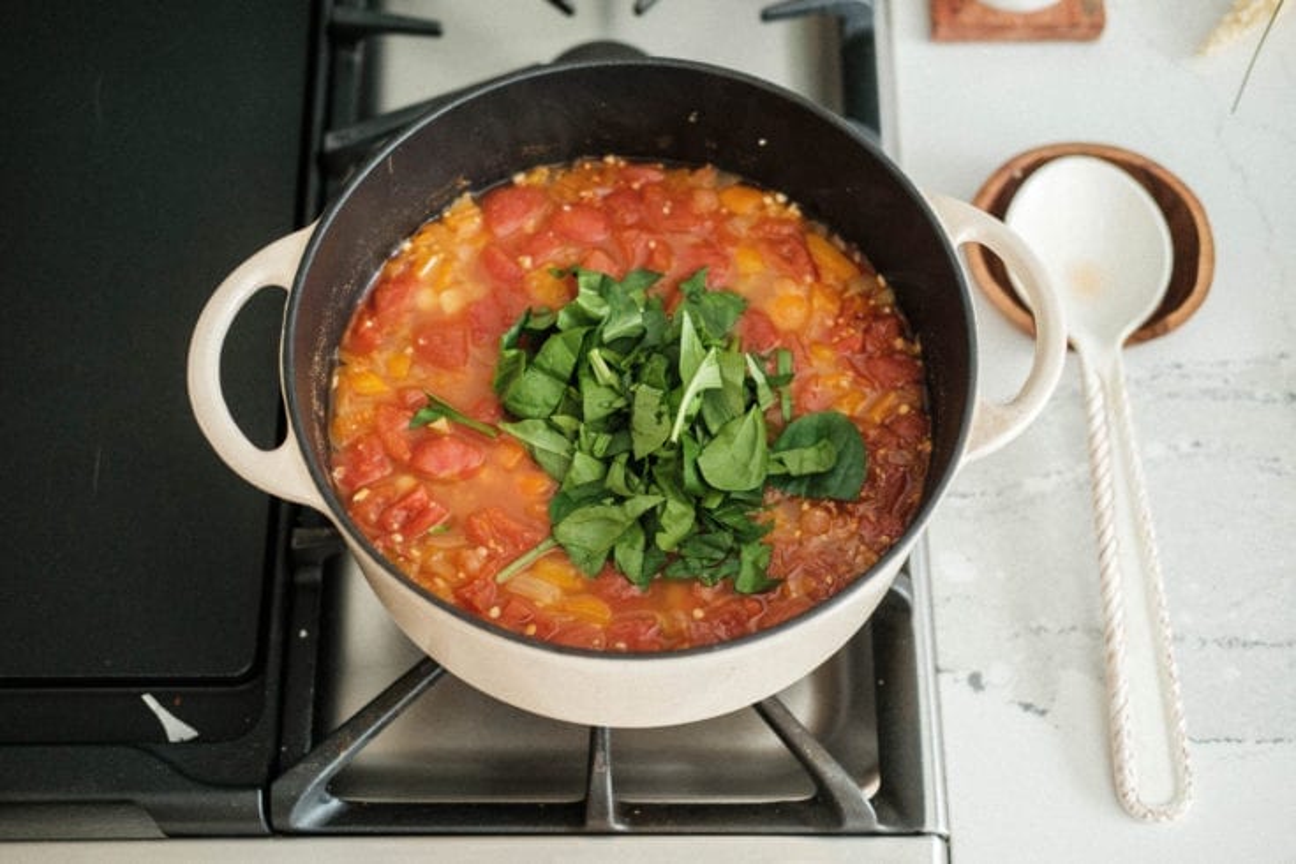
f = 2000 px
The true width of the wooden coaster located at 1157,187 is 10.6 cm.
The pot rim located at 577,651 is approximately 23.4 cm in width.
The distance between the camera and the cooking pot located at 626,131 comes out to 83.0 cm.
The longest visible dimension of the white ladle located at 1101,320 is 27.2 cm.
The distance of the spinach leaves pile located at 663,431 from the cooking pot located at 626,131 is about 14.8 cm.
